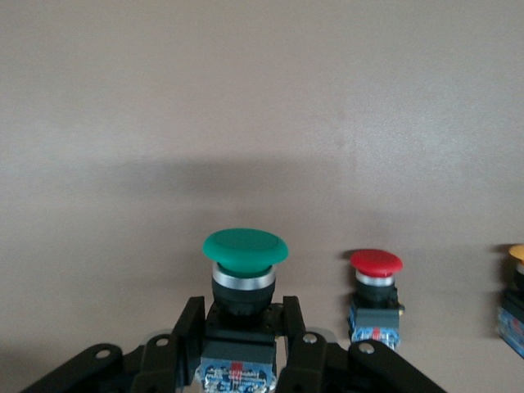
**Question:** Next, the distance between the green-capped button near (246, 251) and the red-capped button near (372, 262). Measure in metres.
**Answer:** 0.134 m

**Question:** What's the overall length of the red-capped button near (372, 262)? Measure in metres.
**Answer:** 0.036 m

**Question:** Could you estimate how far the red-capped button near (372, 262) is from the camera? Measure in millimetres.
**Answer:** 236 mm

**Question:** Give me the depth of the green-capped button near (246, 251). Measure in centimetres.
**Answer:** 13.8 cm

